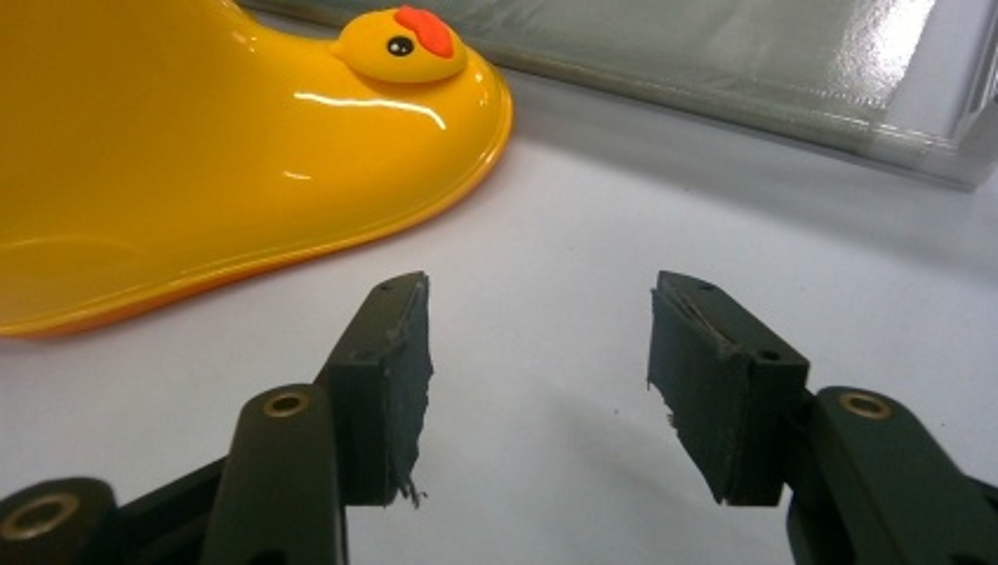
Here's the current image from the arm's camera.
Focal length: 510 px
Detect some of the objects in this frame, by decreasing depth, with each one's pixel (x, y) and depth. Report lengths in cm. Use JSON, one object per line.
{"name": "clear plastic container", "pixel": [902, 85], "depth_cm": 19.7}
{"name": "yellow duck dish", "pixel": [154, 154], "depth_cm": 16.2}

